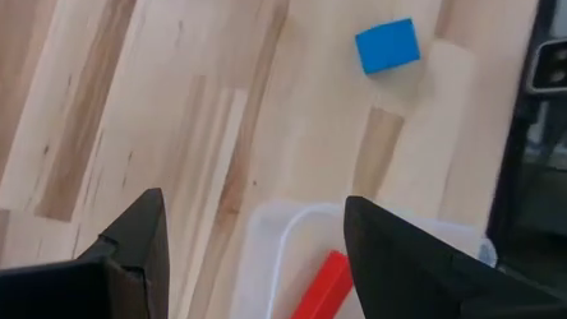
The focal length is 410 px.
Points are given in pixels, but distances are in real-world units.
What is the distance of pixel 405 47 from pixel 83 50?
0.22 m

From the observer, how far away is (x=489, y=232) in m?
0.36

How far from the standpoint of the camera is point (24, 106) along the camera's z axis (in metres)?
0.24

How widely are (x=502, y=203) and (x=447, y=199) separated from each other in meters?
0.06

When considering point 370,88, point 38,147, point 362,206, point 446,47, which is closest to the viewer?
point 362,206

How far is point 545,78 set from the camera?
34.8 centimetres

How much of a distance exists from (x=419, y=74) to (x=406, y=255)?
285 millimetres

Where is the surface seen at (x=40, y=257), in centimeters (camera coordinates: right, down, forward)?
(-15.0, 6.0, 24.5)

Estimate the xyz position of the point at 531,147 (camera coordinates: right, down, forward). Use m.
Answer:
(0.211, -0.011, 0.367)

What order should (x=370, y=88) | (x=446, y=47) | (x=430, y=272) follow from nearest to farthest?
(x=430, y=272) < (x=370, y=88) < (x=446, y=47)

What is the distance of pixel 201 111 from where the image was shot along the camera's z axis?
27.5cm

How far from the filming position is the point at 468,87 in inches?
13.84

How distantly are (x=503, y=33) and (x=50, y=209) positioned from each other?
0.38 m

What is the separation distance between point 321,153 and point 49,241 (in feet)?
0.63

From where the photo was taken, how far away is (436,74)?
1.115 ft

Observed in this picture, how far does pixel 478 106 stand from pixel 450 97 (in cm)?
2.9

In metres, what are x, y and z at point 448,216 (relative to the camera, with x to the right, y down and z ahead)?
(0.134, 0.046, 0.350)

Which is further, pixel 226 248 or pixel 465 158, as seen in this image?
pixel 465 158

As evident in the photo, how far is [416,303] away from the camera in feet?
0.24

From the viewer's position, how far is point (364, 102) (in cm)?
31.8

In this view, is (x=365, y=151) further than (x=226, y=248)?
Yes

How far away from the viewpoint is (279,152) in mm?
296

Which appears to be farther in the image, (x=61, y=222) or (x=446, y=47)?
(x=446, y=47)
